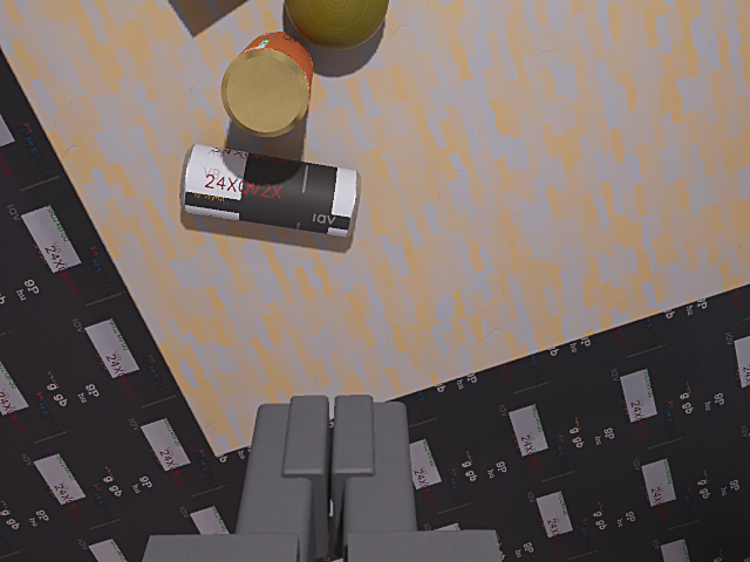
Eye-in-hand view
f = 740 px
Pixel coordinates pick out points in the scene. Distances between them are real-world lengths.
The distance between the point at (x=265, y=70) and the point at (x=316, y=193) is 13 cm.
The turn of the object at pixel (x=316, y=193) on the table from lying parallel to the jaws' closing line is 11 degrees.
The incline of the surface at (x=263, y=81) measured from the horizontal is 0 degrees.
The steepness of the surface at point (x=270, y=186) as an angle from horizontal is 23 degrees.
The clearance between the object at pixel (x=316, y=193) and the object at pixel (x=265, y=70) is 4 cm.
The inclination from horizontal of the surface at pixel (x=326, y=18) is 24 degrees.
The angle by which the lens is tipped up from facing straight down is 23 degrees.
